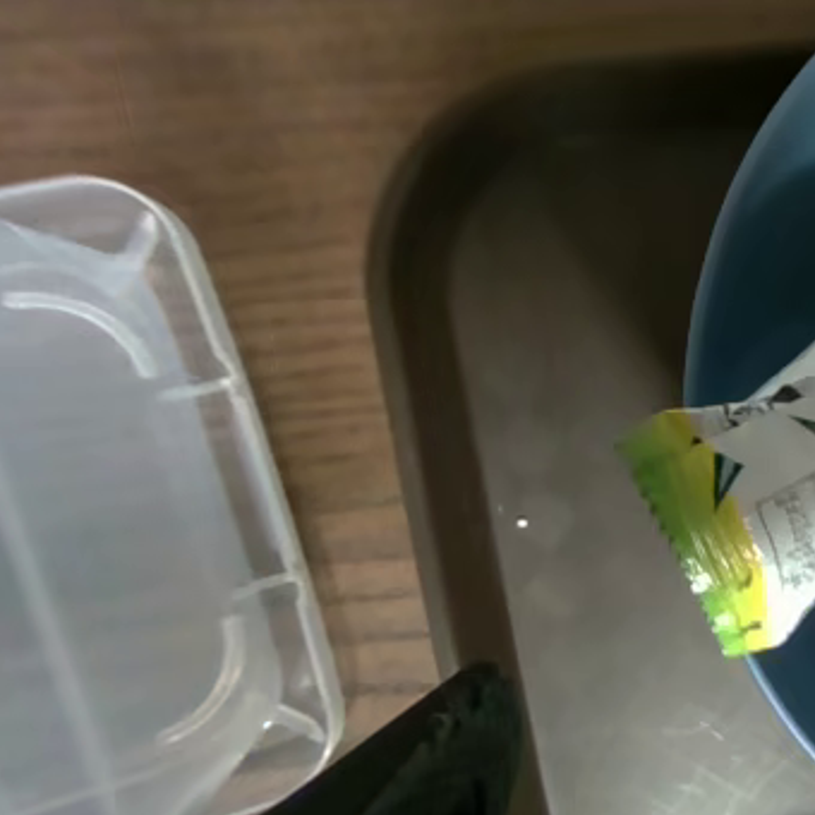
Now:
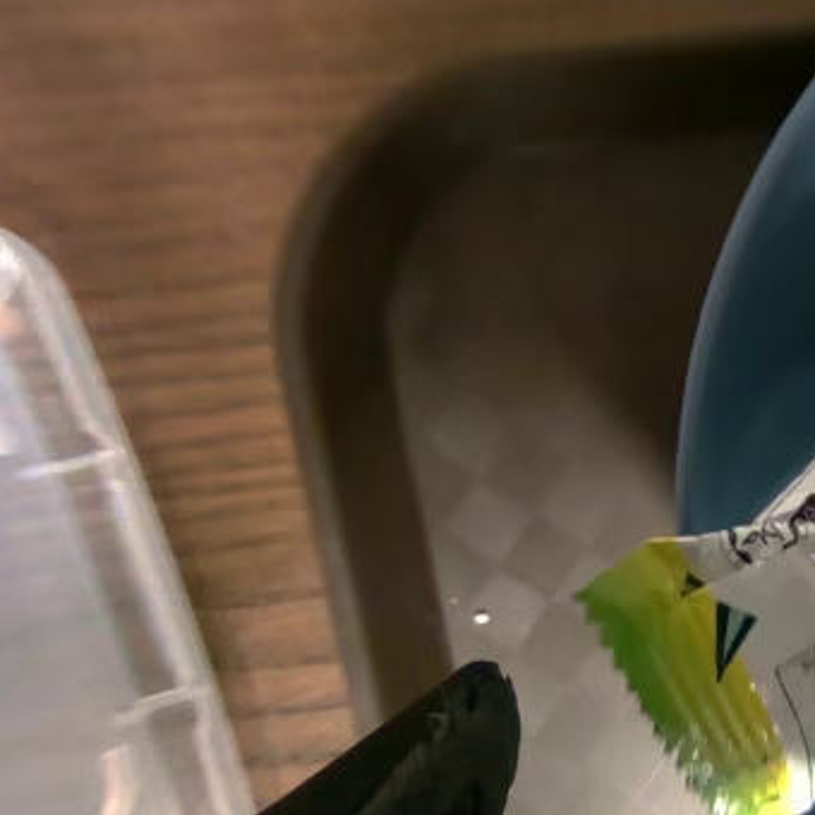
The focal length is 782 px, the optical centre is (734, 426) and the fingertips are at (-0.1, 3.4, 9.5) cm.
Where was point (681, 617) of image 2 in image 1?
[689, 462]
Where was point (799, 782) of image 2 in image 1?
[776, 609]
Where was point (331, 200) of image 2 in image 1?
[411, 182]
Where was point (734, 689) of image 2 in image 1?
[727, 518]
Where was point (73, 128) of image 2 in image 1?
[205, 123]
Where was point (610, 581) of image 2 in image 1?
[637, 437]
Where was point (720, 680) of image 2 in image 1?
[716, 511]
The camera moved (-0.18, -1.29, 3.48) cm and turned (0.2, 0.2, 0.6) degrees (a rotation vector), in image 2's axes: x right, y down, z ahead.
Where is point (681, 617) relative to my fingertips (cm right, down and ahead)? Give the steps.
In image 1: (689, 462)
Lens distortion: small
Corrected for the turn = (689, 462) rotated by (-0.2, -0.2, -0.6) degrees = (687, 465)
Disparity in y = 465 - 617 = -152 px
Pixels from centre = 465 - 426 = 39 px
Depth = (focal length * move down - pixels from centre * move ahead) / disparity = (782 * (-1.29) - 39 * 3.48) / (-152) = (-1008.78 - 135.72) / (-152) = -1144.5 / (-152) = 7.5 cm
Right of the camera = (x - centre x) * depth / focal length = (681 - 734) * 7.5 / 782 = -0.5 cm
Down from the camera = (y - centre y) * depth / focal length = (617 - 426) * 7.5 / 782 = 1.8 cm
Offset = (right, down, depth) - fingertips = (-0.5, 1.8, 7.5) - (-0.1, 3.4, 9.5) = (-0.4, -1.6, -2.0) cm
Between the fingers? no
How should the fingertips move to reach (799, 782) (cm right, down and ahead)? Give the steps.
In image 1: (776, 609)
Lens distortion: small
Corrected for the turn = (776, 609) rotated by (-0.2, -0.2, -0.6) degrees = (775, 611)
Disparity in y = 611 - 782 = -171 px
Pixels from centre = 611 - 426 = 185 px
Depth = (focal length * move down - pixels from centre * move ahead) / disparity = (782 * (-1.29) - 185 * 3.48) / (-171) = (-1008.78 - 643.8) / (-171) = -1652.58 / (-171) = 9.7 cm
Right of the camera = (x - centre x) * depth / focal length = (799 - 734) * 9.7 / 782 = 0.8 cm
Down from the camera = (y - centre y) * depth / focal length = (782 - 426) * 9.7 / 782 = 4.4 cm
Offset = (right, down, depth) - fingertips = (0.8, 4.4, 9.7) - (-0.1, 3.4, 9.5) = (0.9, 1.0, 0.2) cm
Between the fingers? yes
